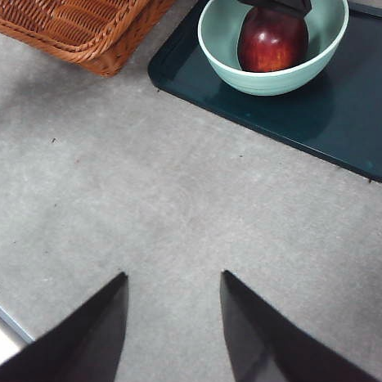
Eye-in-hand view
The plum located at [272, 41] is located 24.8 centimetres from the end effector's fingertips.
